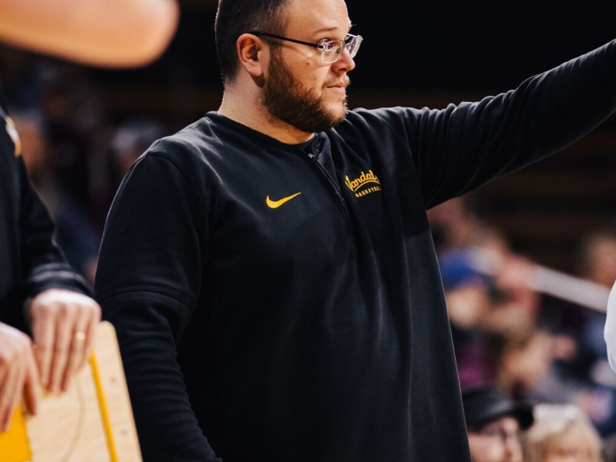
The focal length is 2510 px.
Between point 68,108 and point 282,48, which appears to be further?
point 68,108

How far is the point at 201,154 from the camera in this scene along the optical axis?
5218 mm

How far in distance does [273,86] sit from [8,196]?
7.08 feet

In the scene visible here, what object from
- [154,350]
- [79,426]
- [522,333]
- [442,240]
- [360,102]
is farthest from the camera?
[360,102]

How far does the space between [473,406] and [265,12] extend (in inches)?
121

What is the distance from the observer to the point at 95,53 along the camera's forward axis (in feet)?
9.09

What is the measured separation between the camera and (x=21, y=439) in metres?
3.17

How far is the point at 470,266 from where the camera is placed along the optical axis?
48.9ft

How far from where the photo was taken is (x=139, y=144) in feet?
58.7

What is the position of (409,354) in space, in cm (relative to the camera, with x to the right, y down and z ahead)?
(21, 25, 515)

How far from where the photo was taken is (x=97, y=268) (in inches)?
201

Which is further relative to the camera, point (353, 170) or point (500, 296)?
point (500, 296)

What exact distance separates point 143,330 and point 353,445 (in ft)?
1.58

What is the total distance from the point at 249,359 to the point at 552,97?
1028 millimetres

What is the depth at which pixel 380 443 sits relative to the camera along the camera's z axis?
4.98 m

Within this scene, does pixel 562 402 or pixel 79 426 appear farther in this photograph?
pixel 562 402

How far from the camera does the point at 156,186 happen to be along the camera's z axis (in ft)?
16.7

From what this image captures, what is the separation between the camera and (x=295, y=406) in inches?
195

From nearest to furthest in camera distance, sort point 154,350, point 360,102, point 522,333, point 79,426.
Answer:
point 79,426 → point 154,350 → point 522,333 → point 360,102

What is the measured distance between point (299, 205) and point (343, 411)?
48 centimetres

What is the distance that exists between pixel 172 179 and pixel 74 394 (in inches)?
73.4

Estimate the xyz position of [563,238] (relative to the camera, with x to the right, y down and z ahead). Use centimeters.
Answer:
(226, 6, 2209)

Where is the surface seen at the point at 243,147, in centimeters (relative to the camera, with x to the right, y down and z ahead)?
(-14, -18, 537)
